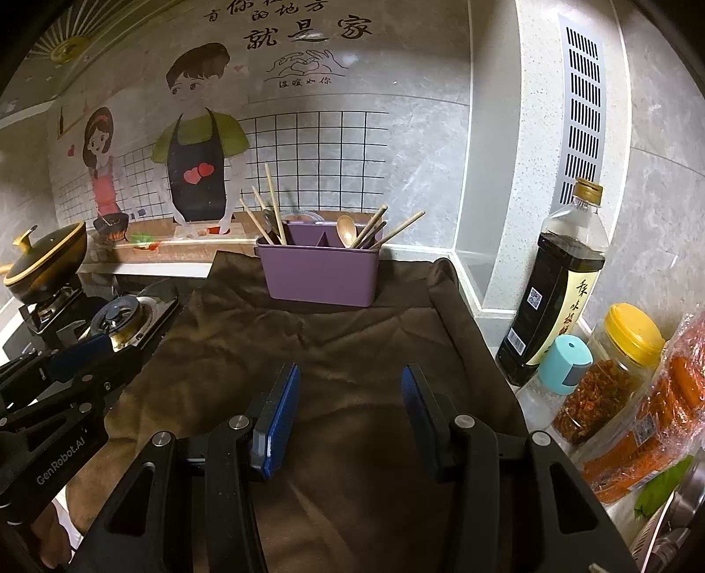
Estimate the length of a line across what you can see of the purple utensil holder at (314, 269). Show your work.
Actual span ≈ 18.6 cm
Edge pixels: (257, 255), (377, 267)
Apparent span = √((377 − 257)² + (267 − 255)²) = 121 px
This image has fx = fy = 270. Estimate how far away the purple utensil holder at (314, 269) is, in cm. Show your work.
Distance from the camera = focal length × actual span ÷ apparent span = 270 × 18.6 ÷ 121 = 41.5 cm
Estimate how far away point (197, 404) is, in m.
0.269
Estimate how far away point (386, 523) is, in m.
0.173
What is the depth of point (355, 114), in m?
0.389
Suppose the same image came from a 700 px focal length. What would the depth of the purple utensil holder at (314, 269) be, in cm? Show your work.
Distance from the camera = focal length × actual span ÷ apparent span = 700 × 18.6 ÷ 121 = 107.6 cm
